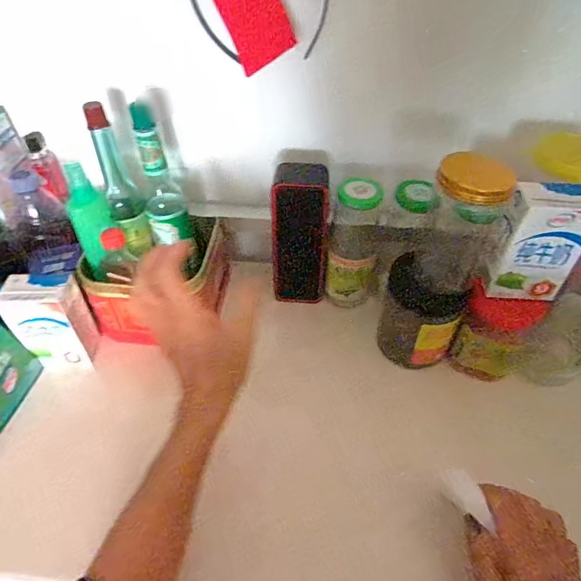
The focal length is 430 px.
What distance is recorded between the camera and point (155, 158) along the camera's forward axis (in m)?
0.446

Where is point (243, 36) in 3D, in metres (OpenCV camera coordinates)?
(-0.043, -0.236, 0.394)

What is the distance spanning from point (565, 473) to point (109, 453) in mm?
539

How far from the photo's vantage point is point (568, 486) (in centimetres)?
48.1

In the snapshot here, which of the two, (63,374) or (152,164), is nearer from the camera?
(152,164)

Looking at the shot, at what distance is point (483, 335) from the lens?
45.0cm

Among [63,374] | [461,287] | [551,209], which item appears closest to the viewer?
[551,209]

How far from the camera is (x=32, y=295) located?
16.88 inches

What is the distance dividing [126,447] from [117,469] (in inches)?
1.14

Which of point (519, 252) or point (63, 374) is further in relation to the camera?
point (63, 374)

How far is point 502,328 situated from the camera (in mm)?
444

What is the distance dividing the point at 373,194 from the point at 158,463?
1.056 feet

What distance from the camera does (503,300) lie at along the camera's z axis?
428mm

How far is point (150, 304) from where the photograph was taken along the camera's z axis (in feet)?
1.115

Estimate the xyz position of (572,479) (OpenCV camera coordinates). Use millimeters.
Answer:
(310, 208, 476)

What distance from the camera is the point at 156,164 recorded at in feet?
1.473

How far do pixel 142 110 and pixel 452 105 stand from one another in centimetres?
34.1

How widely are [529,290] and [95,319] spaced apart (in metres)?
0.471

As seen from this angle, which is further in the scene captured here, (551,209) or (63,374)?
(63,374)

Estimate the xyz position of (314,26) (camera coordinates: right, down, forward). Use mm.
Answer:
(23, -249, 401)

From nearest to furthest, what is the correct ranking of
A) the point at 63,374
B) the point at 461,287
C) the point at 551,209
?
the point at 551,209 < the point at 461,287 < the point at 63,374

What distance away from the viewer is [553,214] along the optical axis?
1.172 feet

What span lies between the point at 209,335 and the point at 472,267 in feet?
0.850
